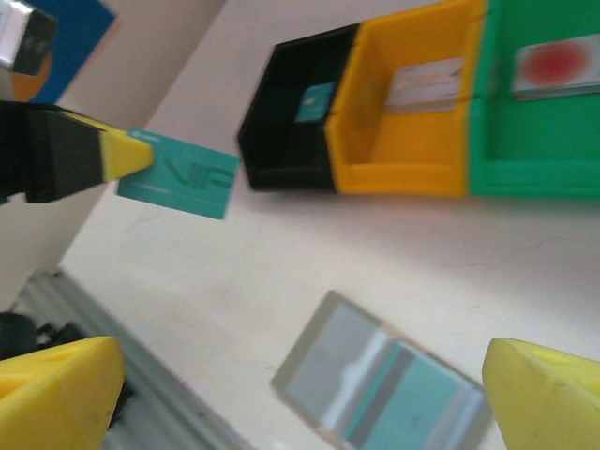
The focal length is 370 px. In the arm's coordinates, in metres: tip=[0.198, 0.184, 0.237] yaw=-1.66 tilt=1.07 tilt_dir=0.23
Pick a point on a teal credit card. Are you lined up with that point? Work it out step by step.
Teal credit card: at (190, 177)
Spot straight below the gripper: (454, 405)
Error right in the picture ≈ -0.142 m
Error up in the picture ≈ 0.156 m
Picture right, in the arm's axes = (cos(yaw), sin(yaw)) = (cos(-1.66), sin(-1.66)) = (-0.089, -0.996)
Picture up, in the arm's axes = (-sin(yaw), cos(yaw)) = (0.996, -0.089)
Move = error right × picture right + error up × picture up = -0.142 × (-0.089, -0.996) + 0.156 × (0.996, -0.089) = (0.168, 0.128) m
Goal = tip + move = (0.198, 0.184) + (0.168, 0.128) = (0.366, 0.312) m
Distance to move = √(0.168² + 0.128²) = 0.211 m
Lined up (within 0.02 m)? 0.211 ≥ 0.02, so no
